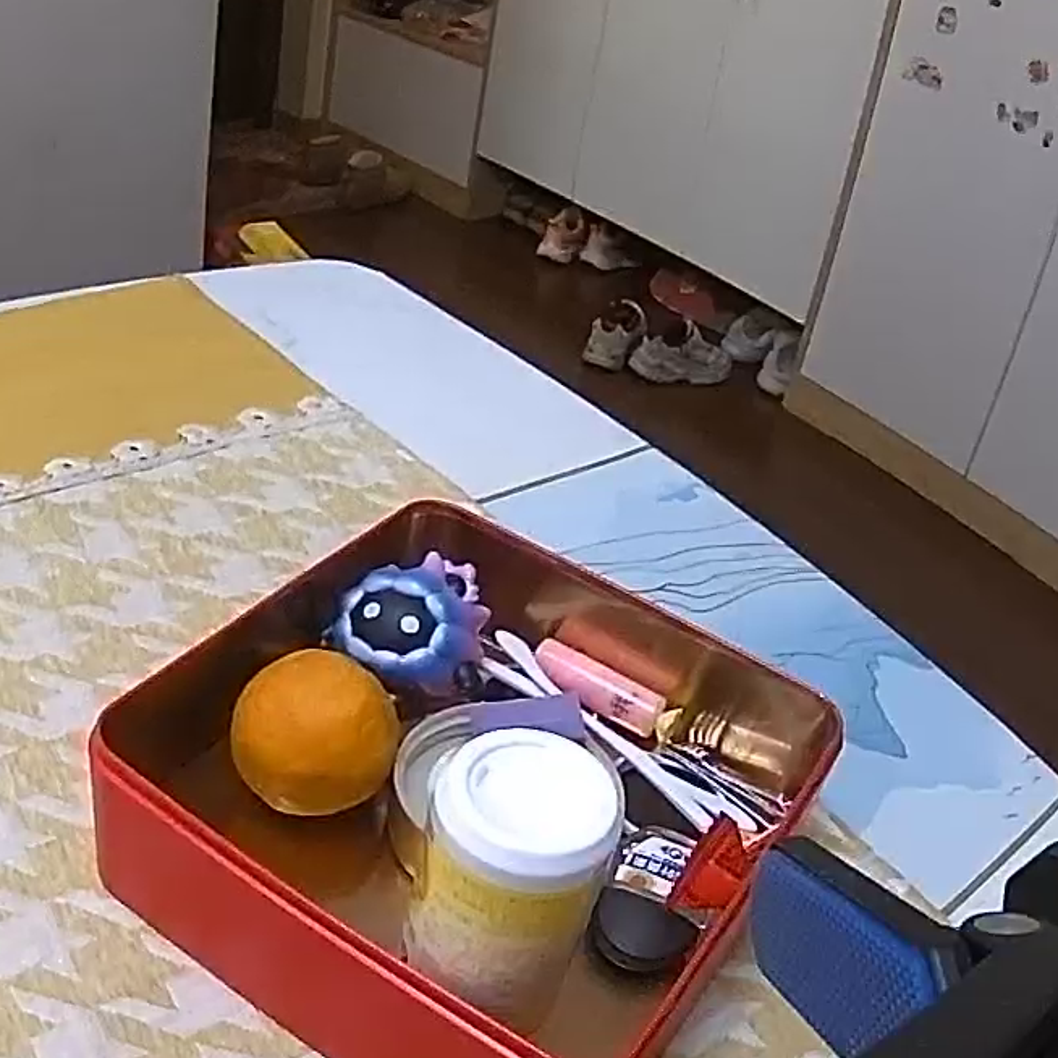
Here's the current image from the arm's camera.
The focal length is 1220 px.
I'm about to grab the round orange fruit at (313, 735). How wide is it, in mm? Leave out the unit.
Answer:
52
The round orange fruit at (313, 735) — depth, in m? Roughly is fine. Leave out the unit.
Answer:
0.37
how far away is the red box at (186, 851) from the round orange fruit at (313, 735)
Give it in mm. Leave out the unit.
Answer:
59
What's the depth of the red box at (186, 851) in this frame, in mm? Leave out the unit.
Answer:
328
